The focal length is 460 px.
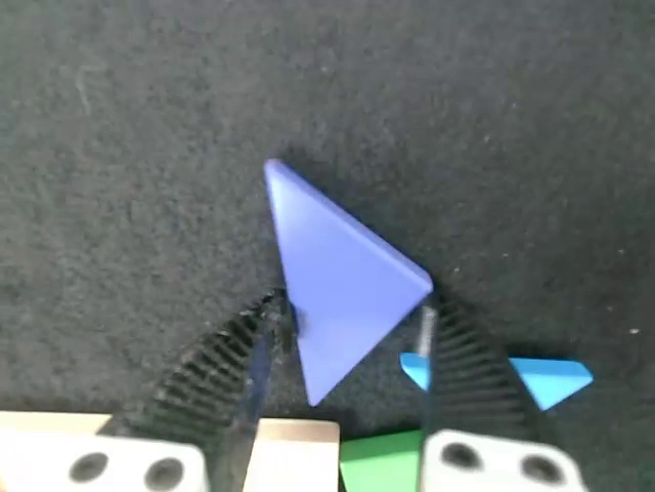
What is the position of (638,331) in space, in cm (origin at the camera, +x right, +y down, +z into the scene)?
(8.1, 2.4, 12.0)

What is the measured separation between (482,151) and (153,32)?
0.076 m

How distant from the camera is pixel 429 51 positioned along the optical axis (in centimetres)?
9.7

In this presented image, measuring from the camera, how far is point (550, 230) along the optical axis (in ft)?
0.363

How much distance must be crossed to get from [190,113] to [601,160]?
0.092 metres

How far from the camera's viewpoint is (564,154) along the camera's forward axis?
0.103m

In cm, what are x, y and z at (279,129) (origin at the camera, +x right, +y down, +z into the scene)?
(-0.9, -2.5, 10.5)

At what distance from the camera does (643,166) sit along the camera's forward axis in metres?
0.103

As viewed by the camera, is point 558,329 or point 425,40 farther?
point 558,329

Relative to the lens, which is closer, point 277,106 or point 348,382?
point 277,106

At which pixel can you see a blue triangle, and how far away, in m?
[337, 265], 0.112 m

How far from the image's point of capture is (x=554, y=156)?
4.08 inches

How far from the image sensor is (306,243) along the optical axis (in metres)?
0.110

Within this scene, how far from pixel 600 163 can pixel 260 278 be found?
8.4 cm

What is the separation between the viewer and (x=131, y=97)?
0.343ft

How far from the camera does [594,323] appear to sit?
12.0 centimetres

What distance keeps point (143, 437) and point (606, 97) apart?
0.113 metres
